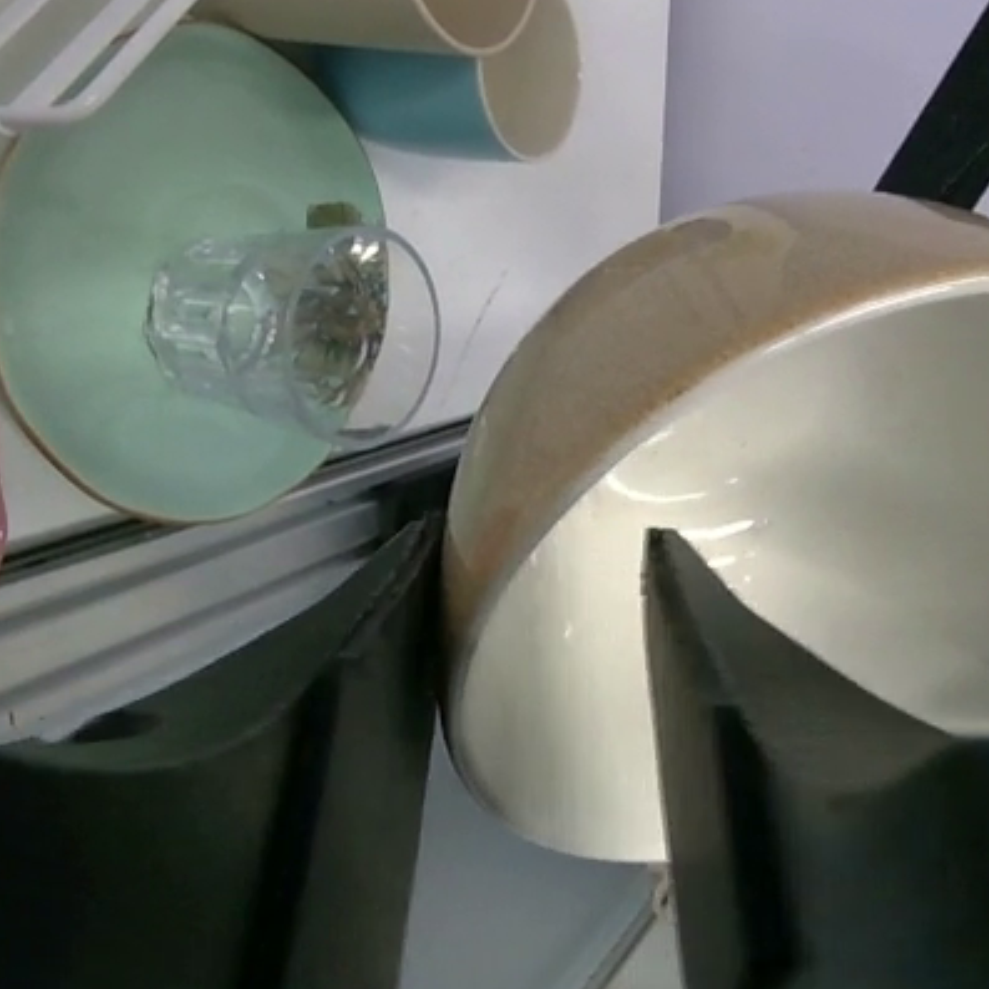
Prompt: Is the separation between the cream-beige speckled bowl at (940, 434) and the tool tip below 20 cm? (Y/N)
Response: Y.

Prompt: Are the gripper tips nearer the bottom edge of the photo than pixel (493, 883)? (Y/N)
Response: N.

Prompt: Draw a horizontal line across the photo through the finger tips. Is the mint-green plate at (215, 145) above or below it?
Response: Above.

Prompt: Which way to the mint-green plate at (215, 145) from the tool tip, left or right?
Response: left

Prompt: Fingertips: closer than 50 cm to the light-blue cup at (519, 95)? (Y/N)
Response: Y.

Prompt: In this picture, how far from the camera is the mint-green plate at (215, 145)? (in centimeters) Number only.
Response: 39.6

